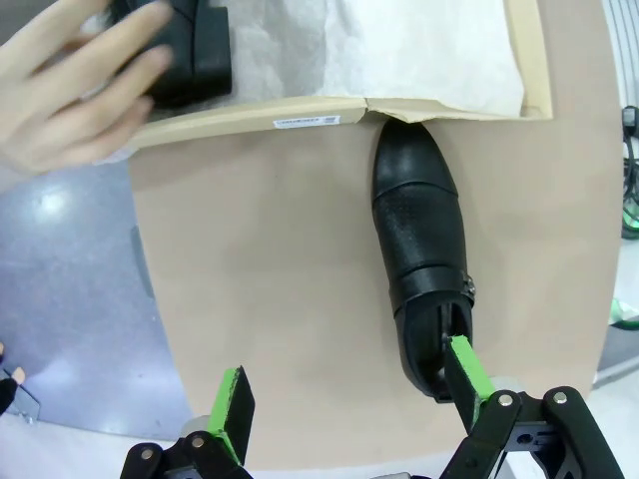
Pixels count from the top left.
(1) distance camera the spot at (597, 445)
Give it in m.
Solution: roughly 0.063 metres
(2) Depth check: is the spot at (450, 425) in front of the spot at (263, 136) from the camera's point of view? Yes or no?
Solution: no
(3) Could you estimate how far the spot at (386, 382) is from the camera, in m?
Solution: roughly 0.421 metres
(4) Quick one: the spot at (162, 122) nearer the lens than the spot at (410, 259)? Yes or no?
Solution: yes
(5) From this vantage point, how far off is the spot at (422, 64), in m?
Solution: roughly 0.229 metres
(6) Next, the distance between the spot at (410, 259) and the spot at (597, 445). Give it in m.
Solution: roughly 0.244 metres
